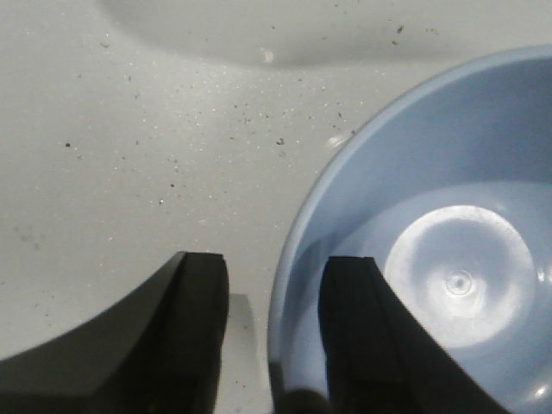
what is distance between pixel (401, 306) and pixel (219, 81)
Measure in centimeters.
9.9 cm.
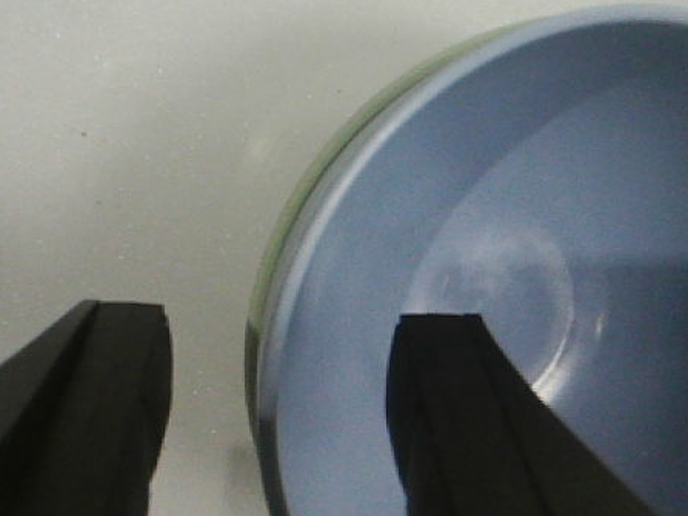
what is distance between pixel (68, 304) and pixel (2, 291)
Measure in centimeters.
1.6 cm.
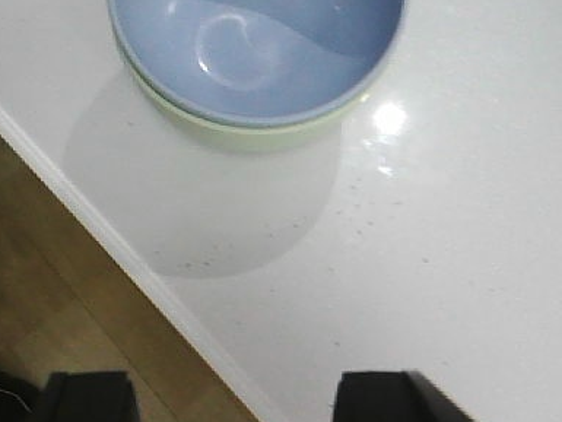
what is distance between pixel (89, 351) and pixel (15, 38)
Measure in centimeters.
78.6 cm.
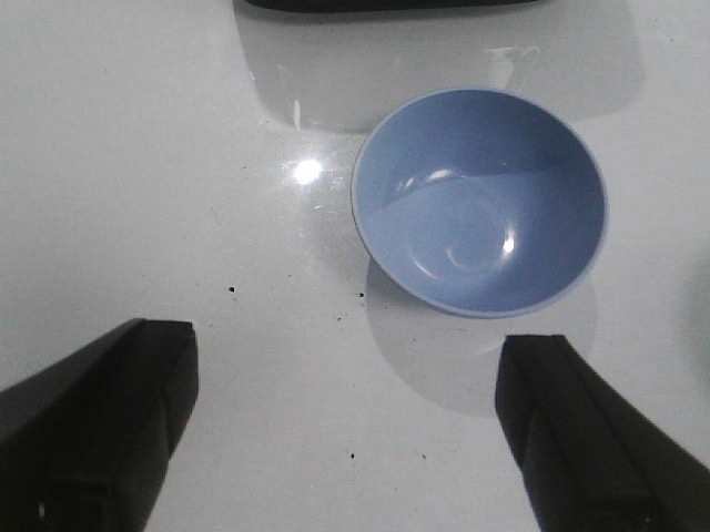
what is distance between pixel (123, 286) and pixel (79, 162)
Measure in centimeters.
9.6 cm.
